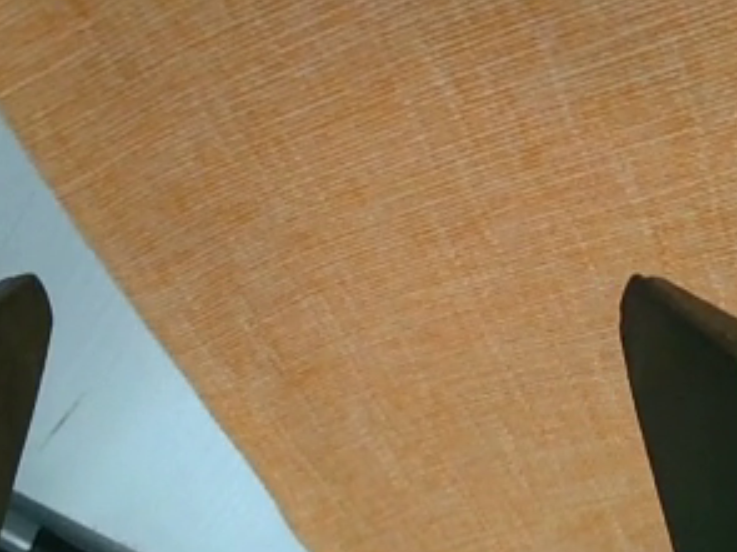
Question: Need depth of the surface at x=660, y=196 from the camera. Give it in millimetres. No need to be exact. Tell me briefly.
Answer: Around 221 millimetres.

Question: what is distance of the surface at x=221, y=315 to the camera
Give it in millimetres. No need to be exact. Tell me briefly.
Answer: Estimated at 249 millimetres.

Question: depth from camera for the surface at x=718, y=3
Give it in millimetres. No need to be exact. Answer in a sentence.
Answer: It's about 191 millimetres away.

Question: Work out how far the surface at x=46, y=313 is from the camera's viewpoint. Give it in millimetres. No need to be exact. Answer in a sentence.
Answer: I'd say 152 millimetres.

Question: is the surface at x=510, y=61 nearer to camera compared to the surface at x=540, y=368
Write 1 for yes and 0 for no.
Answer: 1

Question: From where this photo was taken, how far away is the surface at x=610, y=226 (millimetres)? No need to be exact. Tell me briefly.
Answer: Estimated at 228 millimetres.

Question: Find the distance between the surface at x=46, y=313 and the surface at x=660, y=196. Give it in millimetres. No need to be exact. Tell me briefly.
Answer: Estimated: 136 millimetres.

